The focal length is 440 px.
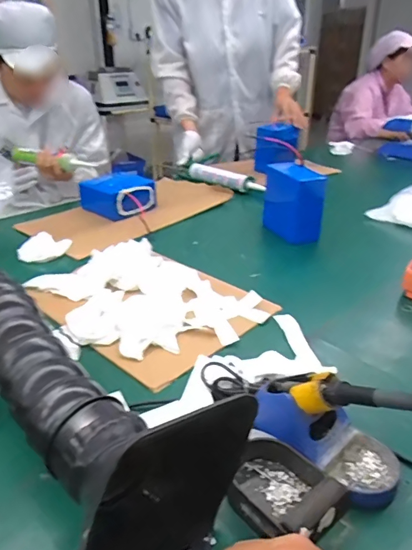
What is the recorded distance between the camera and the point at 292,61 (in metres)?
1.35

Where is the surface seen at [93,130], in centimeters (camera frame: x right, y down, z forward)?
(-35.6, -45.6, 137.4)

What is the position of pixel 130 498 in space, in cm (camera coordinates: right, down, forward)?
(-6.1, 18.0, 35.1)

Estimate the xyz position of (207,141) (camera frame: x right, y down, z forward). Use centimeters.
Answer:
(0.6, -43.9, 144.0)

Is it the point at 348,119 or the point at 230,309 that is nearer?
the point at 230,309

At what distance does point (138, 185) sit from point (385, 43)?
1.33 m

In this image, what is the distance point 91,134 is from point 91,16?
1.50 meters

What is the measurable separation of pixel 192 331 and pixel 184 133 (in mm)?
876

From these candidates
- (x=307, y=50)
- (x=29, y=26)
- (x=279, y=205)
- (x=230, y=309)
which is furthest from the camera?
(x=307, y=50)

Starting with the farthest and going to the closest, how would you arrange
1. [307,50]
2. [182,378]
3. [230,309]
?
[307,50], [230,309], [182,378]

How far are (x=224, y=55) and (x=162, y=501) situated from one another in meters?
1.28

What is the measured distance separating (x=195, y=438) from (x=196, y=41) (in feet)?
4.11

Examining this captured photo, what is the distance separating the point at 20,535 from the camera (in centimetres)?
38.2

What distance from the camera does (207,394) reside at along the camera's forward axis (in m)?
0.52

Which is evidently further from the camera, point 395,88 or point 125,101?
point 125,101

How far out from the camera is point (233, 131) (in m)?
1.43

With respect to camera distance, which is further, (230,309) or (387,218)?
(387,218)

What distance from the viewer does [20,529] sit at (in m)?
0.39

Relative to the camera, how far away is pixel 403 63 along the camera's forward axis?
186.0 cm

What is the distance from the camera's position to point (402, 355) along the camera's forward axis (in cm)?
59.6

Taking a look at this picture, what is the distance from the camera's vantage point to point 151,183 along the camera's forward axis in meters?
1.05

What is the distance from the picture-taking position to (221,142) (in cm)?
142.6

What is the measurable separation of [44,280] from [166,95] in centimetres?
83.0
